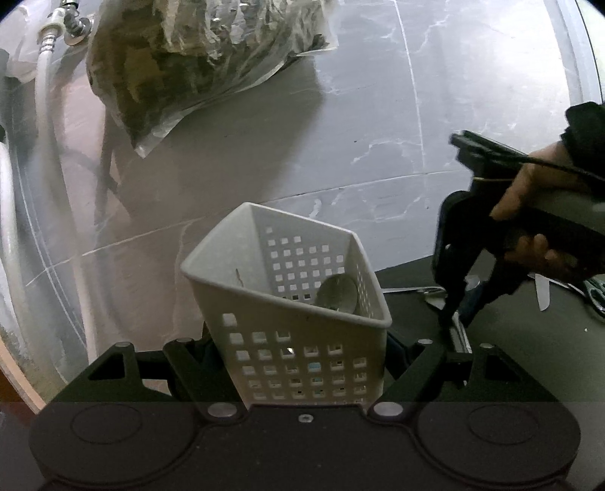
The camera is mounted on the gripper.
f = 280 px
Query: Range to the spot at (x=329, y=117)?
Result: 34.2 centimeters.
Query: Range to the spot at (x=429, y=127)?
Result: 37.7 centimeters.
Query: which one is more distant the spot at (x=365, y=199) or the spot at (x=163, y=215)
Result: The spot at (x=365, y=199).
Query: Which is nearer to us in this shot, the spot at (x=275, y=174) or the spot at (x=174, y=351)?
Result: The spot at (x=174, y=351).
